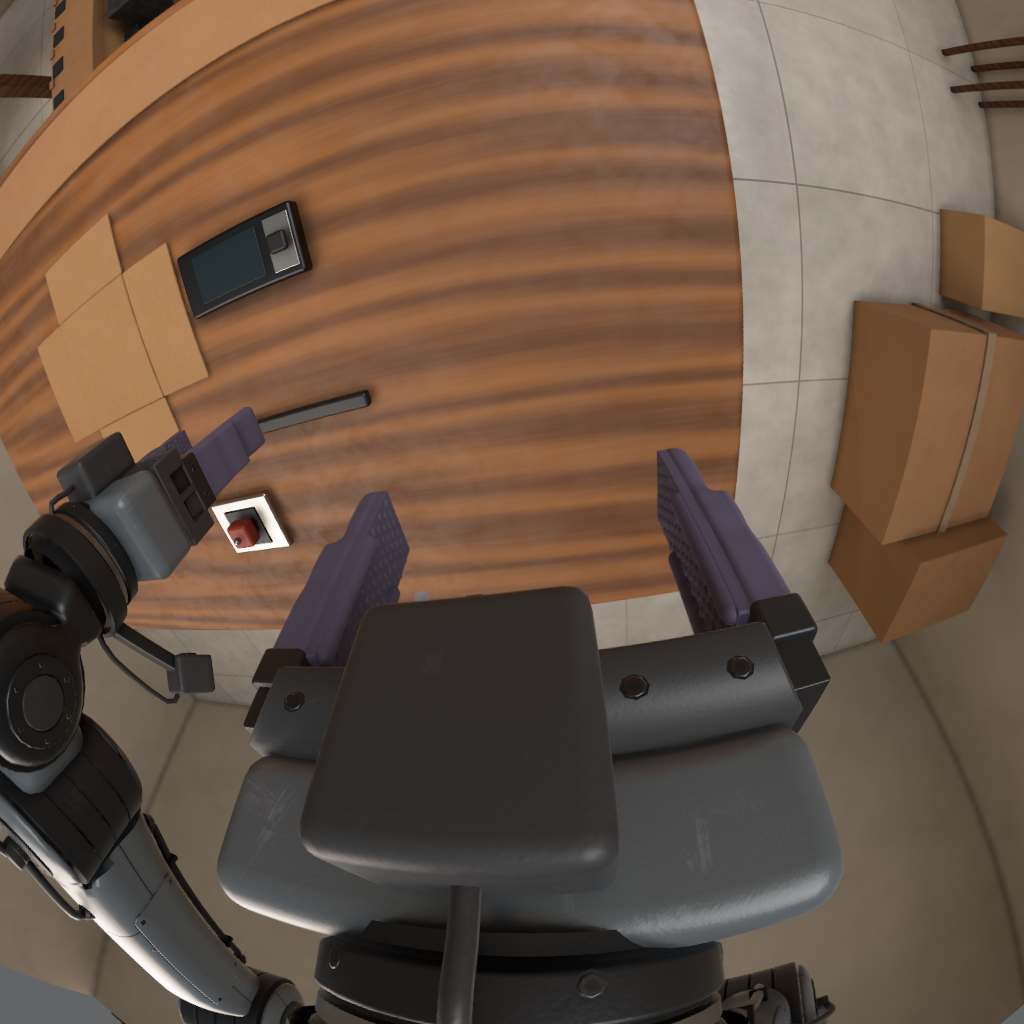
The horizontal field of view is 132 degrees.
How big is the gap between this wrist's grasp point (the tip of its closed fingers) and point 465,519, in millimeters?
392

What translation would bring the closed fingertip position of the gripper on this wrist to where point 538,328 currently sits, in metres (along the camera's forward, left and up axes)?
(0.255, -0.022, 0.177)

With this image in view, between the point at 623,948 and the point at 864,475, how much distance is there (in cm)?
161.2

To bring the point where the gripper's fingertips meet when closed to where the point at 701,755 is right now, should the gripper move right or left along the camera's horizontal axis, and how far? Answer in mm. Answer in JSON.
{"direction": "right", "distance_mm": 22}

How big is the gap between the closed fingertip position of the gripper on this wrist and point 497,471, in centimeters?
35.1

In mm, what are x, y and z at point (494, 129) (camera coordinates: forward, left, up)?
(301, 16, 348)

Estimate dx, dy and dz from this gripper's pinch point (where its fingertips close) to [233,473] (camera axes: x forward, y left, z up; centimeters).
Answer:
(7.3, 17.1, 2.0)

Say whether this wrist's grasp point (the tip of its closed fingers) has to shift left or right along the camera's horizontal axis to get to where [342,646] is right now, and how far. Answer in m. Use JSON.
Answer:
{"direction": "left", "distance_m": 0.049}

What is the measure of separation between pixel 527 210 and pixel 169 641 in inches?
115.15

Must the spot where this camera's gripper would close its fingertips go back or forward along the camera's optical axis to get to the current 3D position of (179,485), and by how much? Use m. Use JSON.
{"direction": "forward", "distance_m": 0.027}

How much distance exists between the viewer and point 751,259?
3.221 feet

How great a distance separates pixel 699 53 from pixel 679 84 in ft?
0.160

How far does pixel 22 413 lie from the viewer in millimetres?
440

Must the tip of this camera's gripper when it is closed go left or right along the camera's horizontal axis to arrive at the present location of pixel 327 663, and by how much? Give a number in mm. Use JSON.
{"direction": "left", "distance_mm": 49}

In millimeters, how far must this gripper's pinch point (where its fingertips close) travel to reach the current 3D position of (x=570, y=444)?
340

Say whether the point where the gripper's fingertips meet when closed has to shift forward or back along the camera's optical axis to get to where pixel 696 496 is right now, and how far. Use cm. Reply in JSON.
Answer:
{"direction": "back", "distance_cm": 4.1}

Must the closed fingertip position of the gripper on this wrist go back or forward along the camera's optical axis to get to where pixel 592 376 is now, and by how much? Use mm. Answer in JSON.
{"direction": "forward", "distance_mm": 282}

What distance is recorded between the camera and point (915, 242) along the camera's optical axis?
33.00 inches

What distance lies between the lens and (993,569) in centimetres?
109.5

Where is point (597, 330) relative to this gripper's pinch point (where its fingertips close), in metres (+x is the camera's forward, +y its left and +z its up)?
(0.254, -0.080, 0.177)
